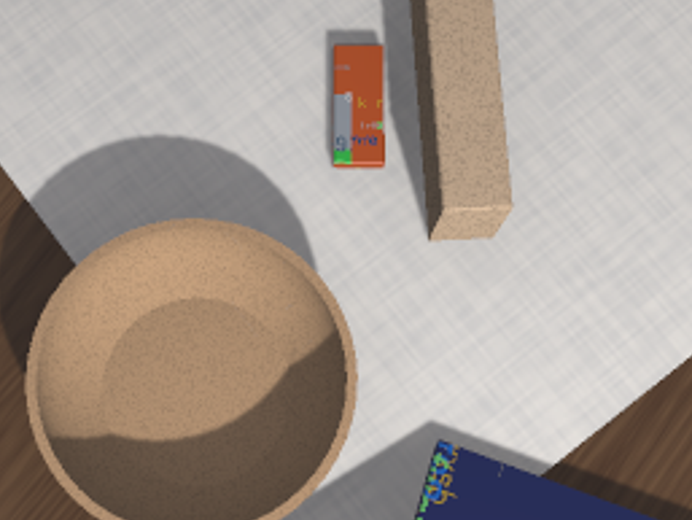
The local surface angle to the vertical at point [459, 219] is 2 degrees.
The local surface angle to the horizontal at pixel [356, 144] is 0 degrees.
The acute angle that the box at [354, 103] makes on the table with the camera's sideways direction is 90 degrees.
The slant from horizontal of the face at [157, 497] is 38 degrees.
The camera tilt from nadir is 16 degrees.
